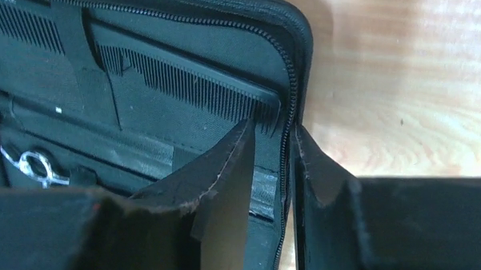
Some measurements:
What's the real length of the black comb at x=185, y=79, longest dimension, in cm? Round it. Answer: 9 cm
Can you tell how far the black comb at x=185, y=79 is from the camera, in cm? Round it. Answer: 16 cm
